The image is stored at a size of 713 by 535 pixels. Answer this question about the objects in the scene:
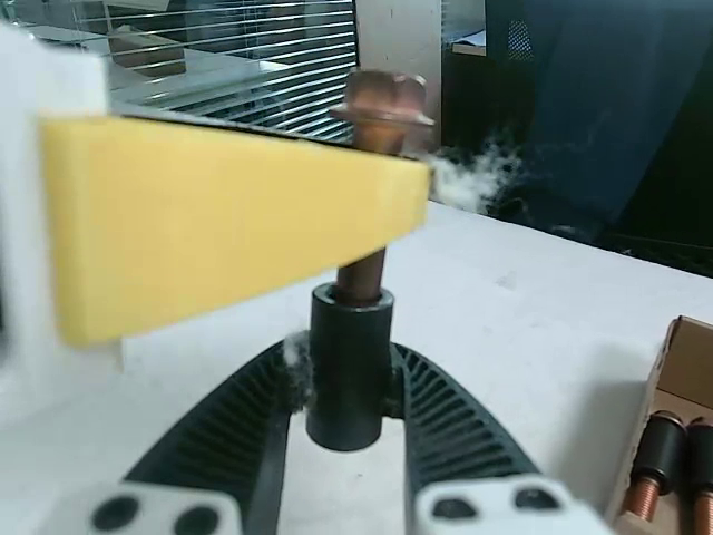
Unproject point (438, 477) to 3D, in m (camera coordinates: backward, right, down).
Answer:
(-0.084, 0.012, 0.035)

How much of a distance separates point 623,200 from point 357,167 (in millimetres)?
410

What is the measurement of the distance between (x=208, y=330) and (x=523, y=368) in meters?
0.20

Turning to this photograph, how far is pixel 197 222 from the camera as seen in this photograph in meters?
0.06

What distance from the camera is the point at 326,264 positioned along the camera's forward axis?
0.08 meters

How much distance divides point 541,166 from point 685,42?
136mm

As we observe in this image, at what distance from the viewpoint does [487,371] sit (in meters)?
0.29

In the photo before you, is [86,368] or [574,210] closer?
[86,368]

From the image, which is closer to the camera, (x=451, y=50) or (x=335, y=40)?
(x=335, y=40)

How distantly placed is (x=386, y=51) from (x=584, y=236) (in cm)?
78.2

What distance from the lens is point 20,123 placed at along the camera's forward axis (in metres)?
0.05

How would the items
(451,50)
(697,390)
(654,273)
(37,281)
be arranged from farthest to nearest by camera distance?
(451,50), (654,273), (697,390), (37,281)

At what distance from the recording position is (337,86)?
1.01 meters

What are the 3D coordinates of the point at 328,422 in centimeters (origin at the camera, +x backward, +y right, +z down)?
(-12.1, -0.9, 3.7)

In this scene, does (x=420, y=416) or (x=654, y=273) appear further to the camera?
(x=654, y=273)

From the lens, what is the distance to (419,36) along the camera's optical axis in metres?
1.18

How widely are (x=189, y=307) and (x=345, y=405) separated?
65 millimetres

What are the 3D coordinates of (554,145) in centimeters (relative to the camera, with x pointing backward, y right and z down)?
(-43.9, 16.3, -10.7)

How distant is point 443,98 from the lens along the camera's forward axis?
135.4 cm

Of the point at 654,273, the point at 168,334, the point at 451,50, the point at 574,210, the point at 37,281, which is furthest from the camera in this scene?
the point at 451,50

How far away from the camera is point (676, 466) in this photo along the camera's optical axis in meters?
0.22

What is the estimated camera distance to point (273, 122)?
0.97 meters

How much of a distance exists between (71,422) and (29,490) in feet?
0.13
